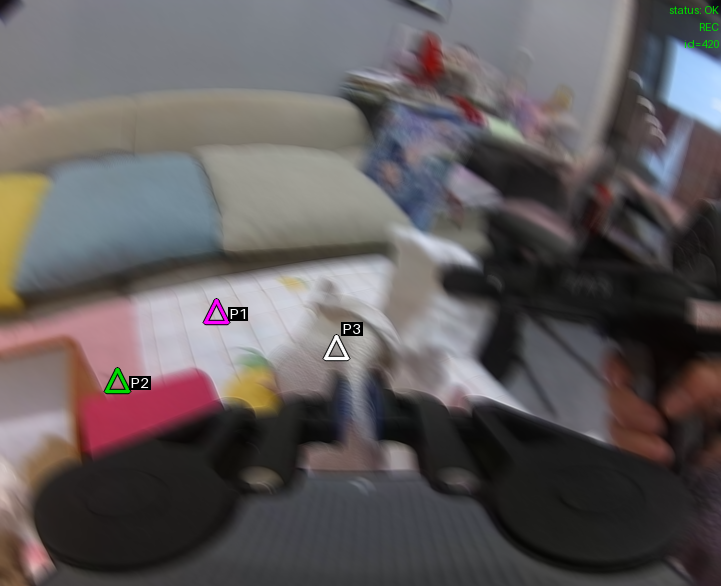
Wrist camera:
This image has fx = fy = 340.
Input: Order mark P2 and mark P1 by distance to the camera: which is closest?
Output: mark P2
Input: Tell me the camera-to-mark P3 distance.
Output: ~6.0in
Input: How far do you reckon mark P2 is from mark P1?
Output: ~7.3in
